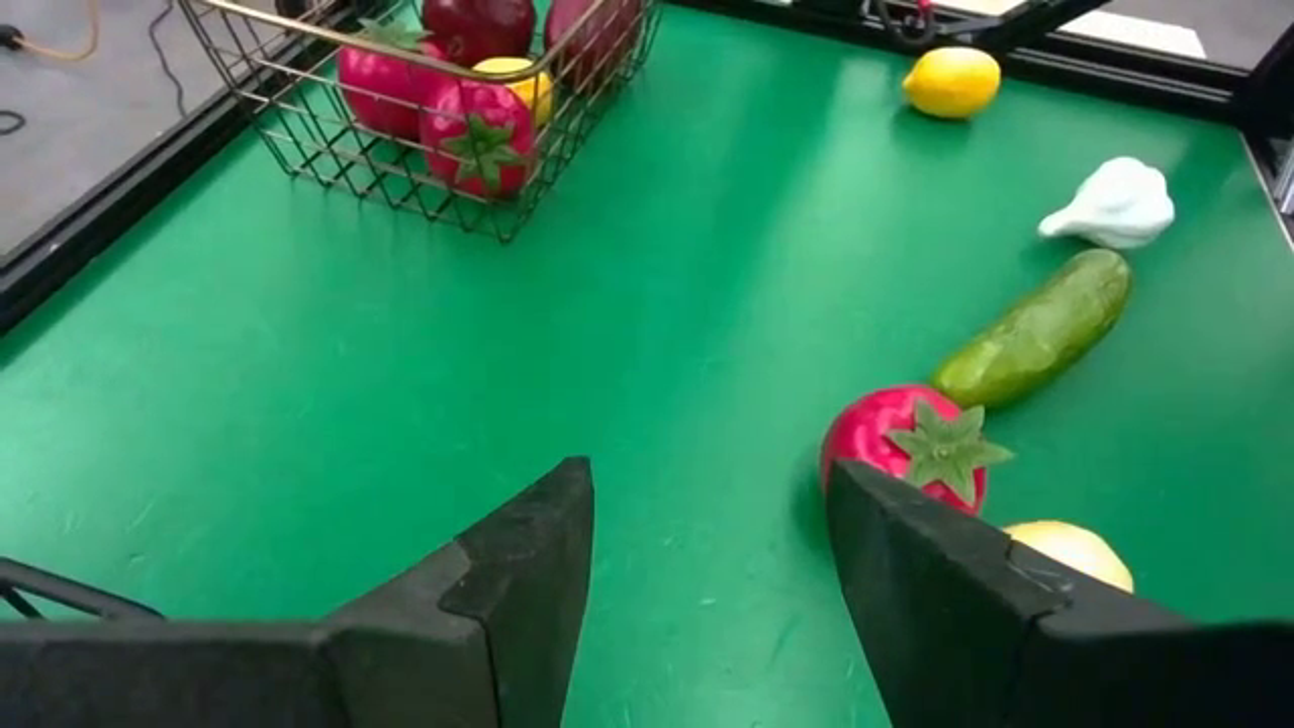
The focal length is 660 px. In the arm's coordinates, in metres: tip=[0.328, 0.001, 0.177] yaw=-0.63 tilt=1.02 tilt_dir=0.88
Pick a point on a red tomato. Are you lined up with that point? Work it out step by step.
Red tomato: pixel (375, 77)
Spot straight below the gripper: (633, 710)
Offset right in the picture ≈ -0.169 m
Offset up in the picture ≈ 0.329 m
Picture right, in the arm's axes = (cos(yaw), sin(yaw)) = (cos(-0.63), sin(-0.63)) = (0.808, -0.589)
Picture up, in the arm's axes = (-sin(yaw), cos(yaw)) = (0.589, 0.808)
Move = offset right × picture right + offset up × picture up = -0.169 × (0.808, -0.589) + 0.329 × (0.589, 0.808) = (0.057, 0.365) m
New position = tip + move = (0.328, 0.001) + (0.057, 0.365) = (0.385, 0.366) m
Length of the move = √(0.057² + 0.365²) = 0.369 m
Lined up (within 0.02 m)? 0.369 ≥ 0.02, so no
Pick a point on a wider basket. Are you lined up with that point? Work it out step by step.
Wider basket: pixel (455, 201)
Spot straight below the gripper: (633, 710)
Offset right in the picture ≈ -0.121 m
Offset up in the picture ≈ 0.288 m
Picture right, in the arm's axes = (cos(yaw), sin(yaw)) = (cos(-0.63), sin(-0.63)) = (0.808, -0.589)
Picture up, in the arm's axes = (-sin(yaw), cos(yaw)) = (0.589, 0.808)
Move = offset right × picture right + offset up × picture up = -0.121 × (0.808, -0.589) + 0.288 × (0.589, 0.808) = (0.072, 0.304) m
New position = tip + move = (0.328, 0.001) + (0.072, 0.304) = (0.400, 0.305) m
Length of the move = √(0.072² + 0.304²) = 0.312 m
Lined up (within 0.02 m)? 0.312 ≥ 0.02, so no
